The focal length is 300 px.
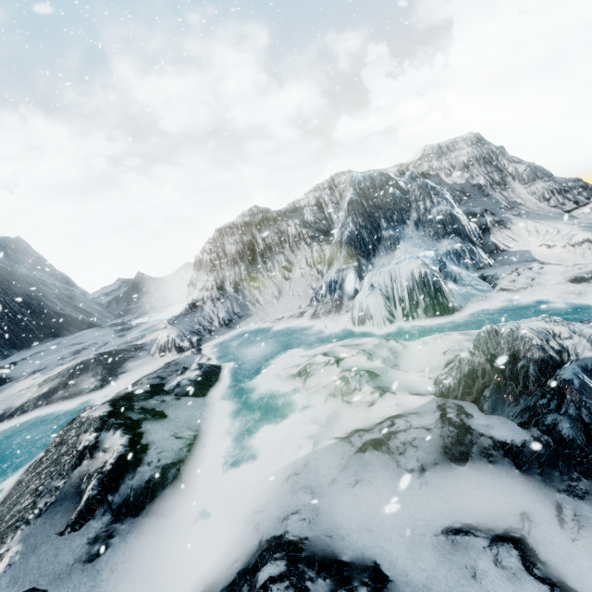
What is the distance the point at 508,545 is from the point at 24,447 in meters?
10.8

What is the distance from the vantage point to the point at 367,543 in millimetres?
2979

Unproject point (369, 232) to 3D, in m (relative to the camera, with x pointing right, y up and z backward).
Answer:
(3.23, 2.78, -12.98)

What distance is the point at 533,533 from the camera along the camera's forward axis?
2.71 metres

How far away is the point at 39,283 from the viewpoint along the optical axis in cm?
2902

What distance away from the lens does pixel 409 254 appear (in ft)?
36.3

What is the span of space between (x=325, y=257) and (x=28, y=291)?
28058 millimetres

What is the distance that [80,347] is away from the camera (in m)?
18.5

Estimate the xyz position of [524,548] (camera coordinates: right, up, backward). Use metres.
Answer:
(1.98, -2.20, -2.57)

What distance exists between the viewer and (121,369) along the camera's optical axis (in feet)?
36.7

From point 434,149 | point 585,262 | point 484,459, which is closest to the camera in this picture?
point 484,459

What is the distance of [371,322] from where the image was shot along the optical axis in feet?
28.3

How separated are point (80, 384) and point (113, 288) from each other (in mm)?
56493

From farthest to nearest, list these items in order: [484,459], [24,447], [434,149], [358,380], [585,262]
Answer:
1. [434,149]
2. [585,262]
3. [24,447]
4. [358,380]
5. [484,459]

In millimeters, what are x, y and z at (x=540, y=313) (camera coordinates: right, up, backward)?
(5847, -409, -7074)

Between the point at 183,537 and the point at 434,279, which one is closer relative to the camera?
the point at 183,537

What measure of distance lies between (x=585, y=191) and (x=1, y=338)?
37.4 m

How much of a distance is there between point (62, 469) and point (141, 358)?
24.0 ft

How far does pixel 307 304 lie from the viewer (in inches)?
508

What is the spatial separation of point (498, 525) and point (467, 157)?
1694cm

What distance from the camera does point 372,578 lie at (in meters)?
2.60

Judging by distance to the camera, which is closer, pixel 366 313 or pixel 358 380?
pixel 358 380

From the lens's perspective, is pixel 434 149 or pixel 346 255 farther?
pixel 434 149
